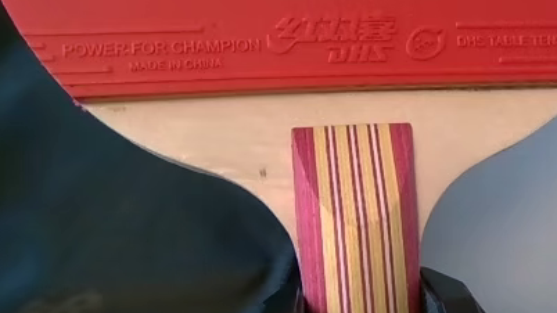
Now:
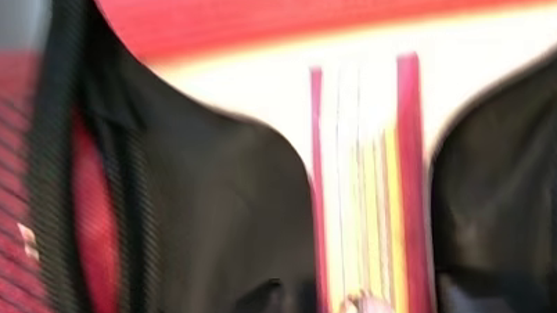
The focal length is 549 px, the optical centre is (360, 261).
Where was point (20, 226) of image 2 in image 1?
out of view
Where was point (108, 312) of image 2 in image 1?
out of view
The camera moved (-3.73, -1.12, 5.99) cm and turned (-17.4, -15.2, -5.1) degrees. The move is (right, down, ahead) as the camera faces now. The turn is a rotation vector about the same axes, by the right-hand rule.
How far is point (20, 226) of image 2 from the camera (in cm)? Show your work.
Match in image 1: out of view, so can't triangulate
Depth: about 13.7 cm
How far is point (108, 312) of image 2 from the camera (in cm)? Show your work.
Match in image 1: out of view, so can't triangulate
Depth: about 14.0 cm
